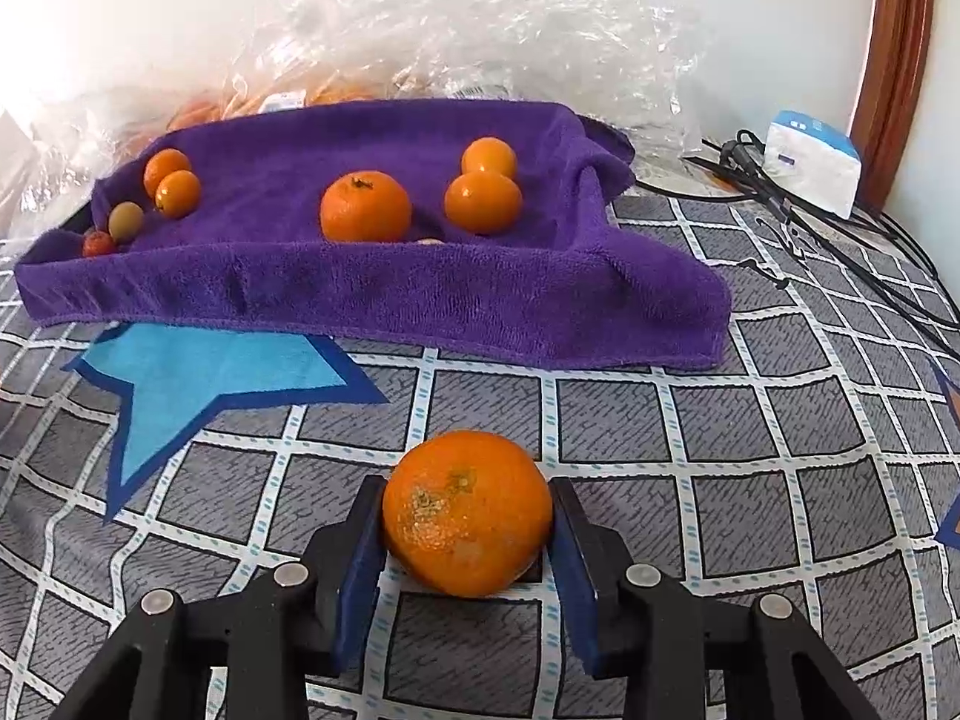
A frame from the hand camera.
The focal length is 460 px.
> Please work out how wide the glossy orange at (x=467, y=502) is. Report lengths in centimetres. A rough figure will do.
It's about 4 cm across.
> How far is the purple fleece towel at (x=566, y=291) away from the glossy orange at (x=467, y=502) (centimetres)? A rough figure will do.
Straight line: 8 cm.
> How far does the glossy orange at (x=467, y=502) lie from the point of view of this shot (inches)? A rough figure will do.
Around 4 in.
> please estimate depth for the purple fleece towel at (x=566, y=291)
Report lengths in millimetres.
Roughly 148 mm from the viewpoint.
